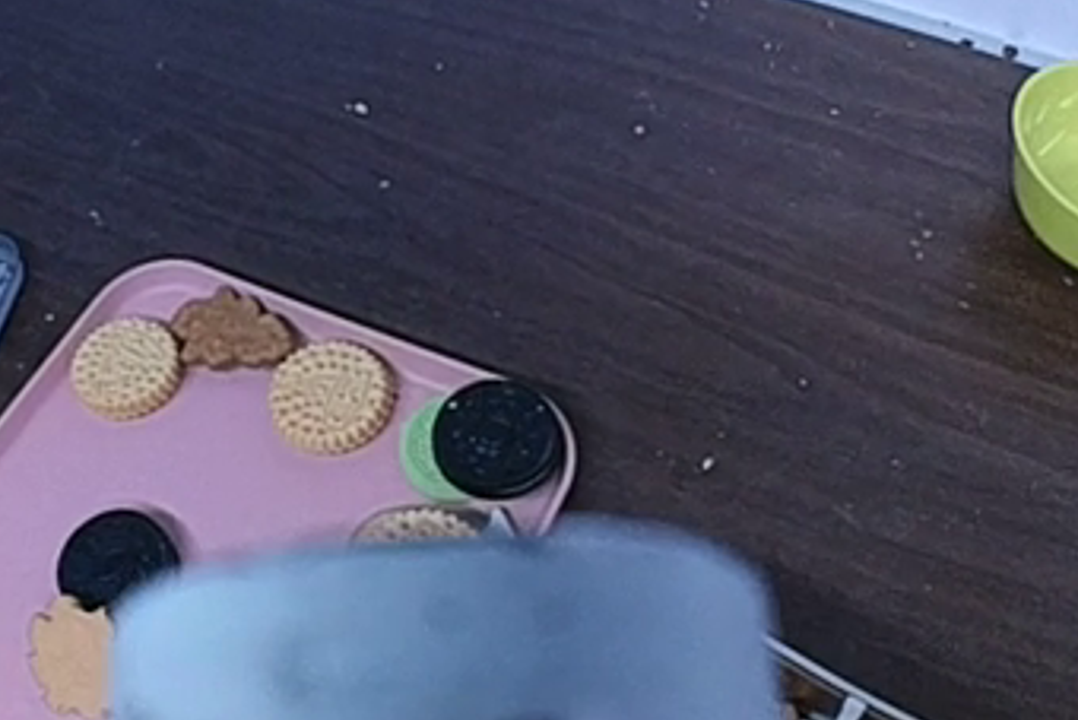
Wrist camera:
1. To sit in the horizontal centre of the image, should the pink tray at x=210, y=467 move right or left?
Right.
2. Holding the camera still, in which sideways direction must the tan cookie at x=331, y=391 be moved to be centred in the image?
Right.
3. Is the tan cookie skinnier than 3 centimeters? Write 1 for yes and 0 for no.
0
